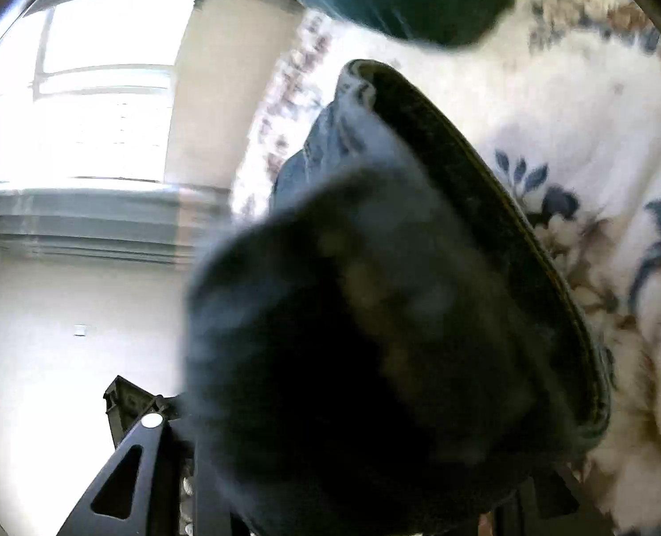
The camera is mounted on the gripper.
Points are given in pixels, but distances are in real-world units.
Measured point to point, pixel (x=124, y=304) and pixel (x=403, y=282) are 202 centimeters apart.
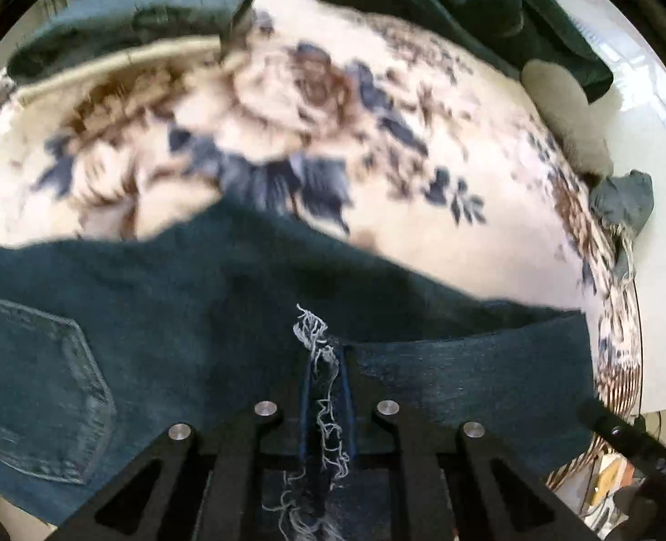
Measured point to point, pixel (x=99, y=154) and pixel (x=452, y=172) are 31 centimeters apart.
